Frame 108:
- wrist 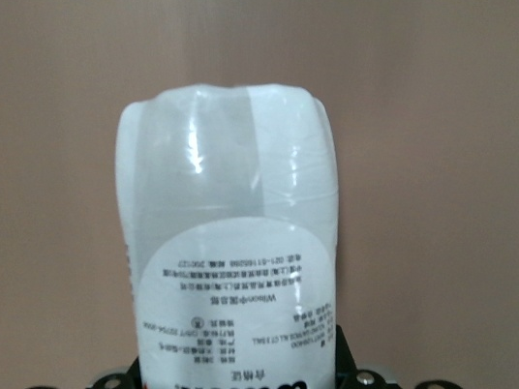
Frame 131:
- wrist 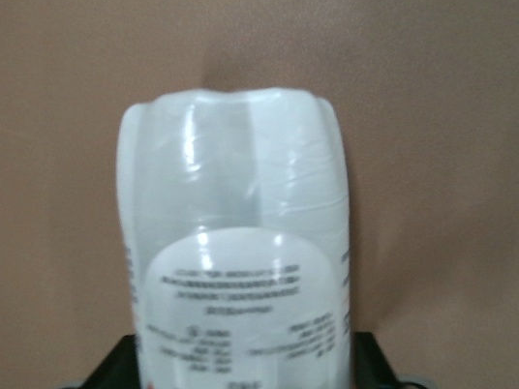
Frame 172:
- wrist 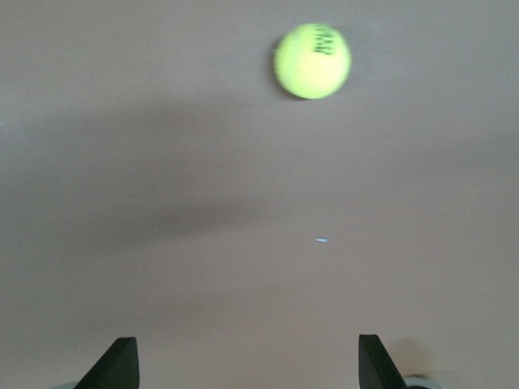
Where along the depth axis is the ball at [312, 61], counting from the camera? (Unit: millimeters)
333 millimeters
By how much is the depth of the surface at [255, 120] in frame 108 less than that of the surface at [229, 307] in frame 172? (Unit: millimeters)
324 millimeters
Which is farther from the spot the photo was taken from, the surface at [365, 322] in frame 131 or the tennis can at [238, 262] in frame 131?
the surface at [365, 322] in frame 131
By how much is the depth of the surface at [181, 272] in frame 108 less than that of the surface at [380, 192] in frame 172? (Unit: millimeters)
309 millimeters
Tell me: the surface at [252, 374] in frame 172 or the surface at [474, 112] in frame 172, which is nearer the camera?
the surface at [474, 112] in frame 172
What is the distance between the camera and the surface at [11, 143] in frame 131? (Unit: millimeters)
200 millimeters
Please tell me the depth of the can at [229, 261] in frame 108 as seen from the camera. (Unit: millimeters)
119 millimeters
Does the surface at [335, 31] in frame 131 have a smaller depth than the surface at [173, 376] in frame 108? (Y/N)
N
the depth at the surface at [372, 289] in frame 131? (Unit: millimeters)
166 millimeters
